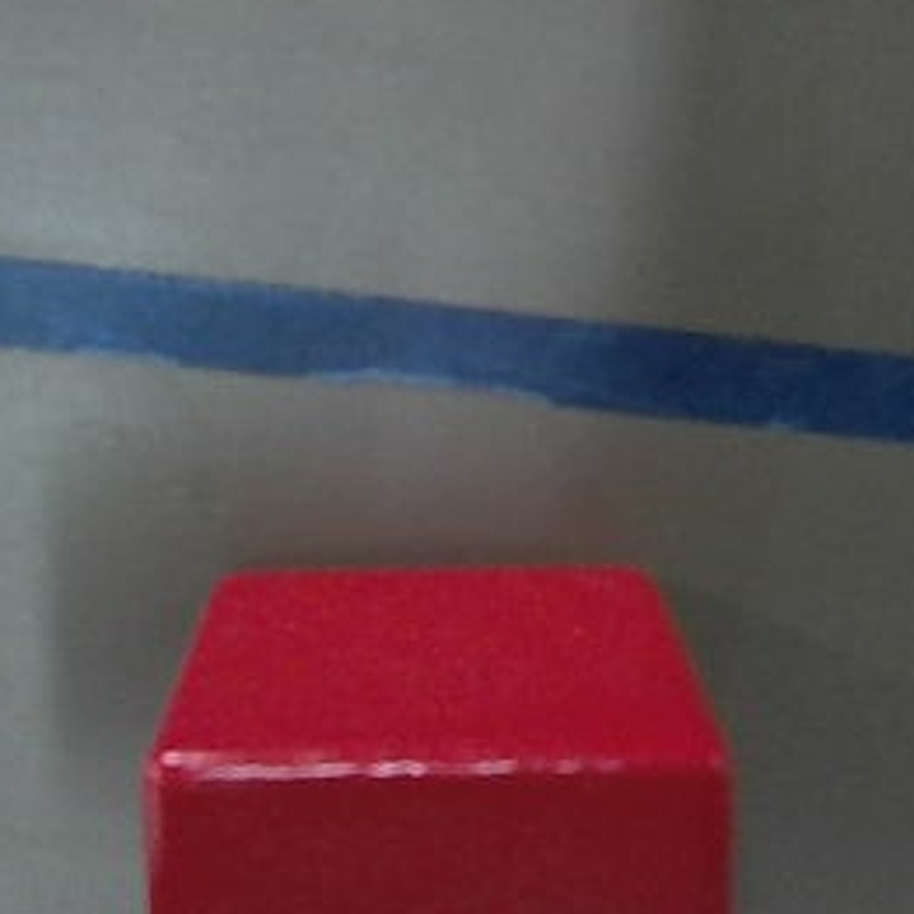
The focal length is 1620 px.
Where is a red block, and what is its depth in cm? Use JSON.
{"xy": [439, 789], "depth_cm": 13.5}
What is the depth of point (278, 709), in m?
0.146
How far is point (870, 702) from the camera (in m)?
0.188
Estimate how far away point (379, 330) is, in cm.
17.9
